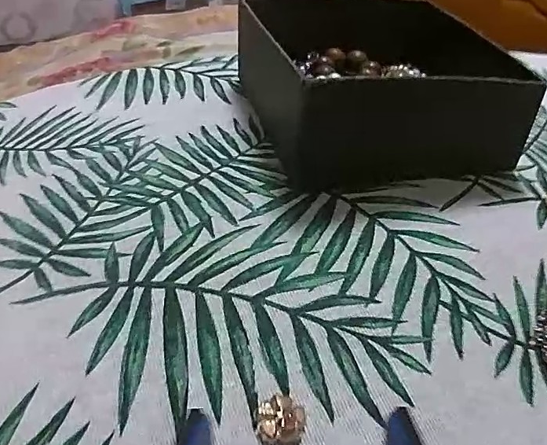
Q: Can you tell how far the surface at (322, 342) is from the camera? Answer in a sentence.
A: The surface at (322, 342) sits about 15.9 centimeters away.
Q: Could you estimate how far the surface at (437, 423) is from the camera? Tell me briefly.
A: Around 13.6 centimeters.
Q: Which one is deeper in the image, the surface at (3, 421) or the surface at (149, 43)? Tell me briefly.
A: The surface at (149, 43), by depth.
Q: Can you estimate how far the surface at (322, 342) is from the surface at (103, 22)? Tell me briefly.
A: Around 205.2 centimeters, point to point.
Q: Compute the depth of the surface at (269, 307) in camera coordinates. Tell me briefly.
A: Estimated at 16.9 centimeters.
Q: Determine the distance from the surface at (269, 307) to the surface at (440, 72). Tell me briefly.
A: Best guess: 20.9 centimeters.
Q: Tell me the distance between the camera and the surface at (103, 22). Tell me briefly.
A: 184.7 centimeters, roughly.
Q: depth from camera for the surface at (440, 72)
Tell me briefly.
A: Roughly 29.3 centimeters.
